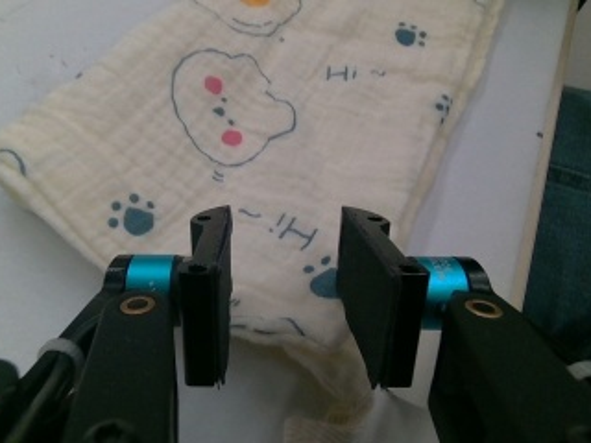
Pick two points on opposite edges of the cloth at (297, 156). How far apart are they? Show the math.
Actual size ≈ 14.0 cm
Opposite edges: (79, 79), (422, 200)
Apparent size = sqrt((422 - 79)^2 + (200 - 79)^2) = 364 px
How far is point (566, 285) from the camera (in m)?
0.265
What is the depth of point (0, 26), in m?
0.210
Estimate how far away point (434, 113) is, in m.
0.176
